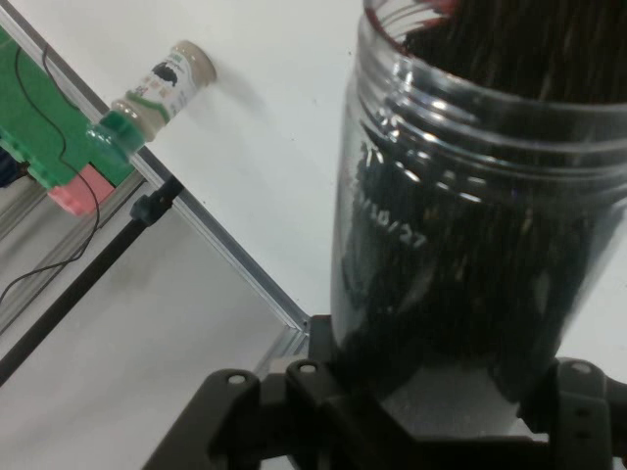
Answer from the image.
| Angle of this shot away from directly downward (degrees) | 69° |
